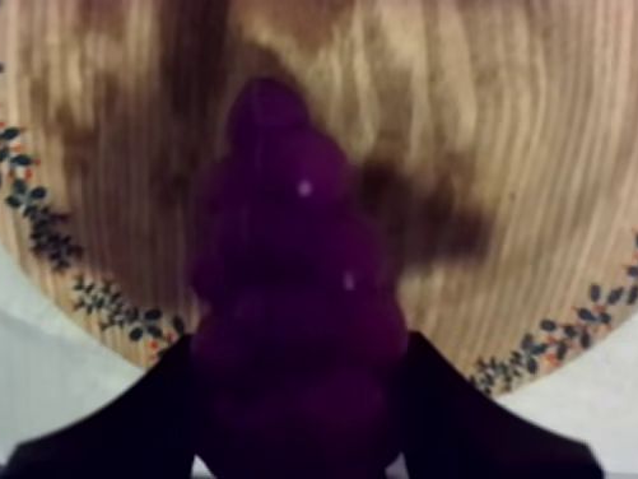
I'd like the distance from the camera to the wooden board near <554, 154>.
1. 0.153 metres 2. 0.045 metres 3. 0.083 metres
1.
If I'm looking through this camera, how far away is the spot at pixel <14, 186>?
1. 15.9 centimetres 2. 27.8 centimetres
1.
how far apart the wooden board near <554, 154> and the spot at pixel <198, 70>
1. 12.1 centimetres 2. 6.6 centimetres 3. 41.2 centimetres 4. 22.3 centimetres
1.
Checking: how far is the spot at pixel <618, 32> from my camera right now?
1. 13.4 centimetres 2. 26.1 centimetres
1.
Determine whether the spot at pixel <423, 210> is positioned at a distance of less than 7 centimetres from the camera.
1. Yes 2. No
2.
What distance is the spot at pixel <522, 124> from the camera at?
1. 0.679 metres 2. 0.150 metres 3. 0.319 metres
2.
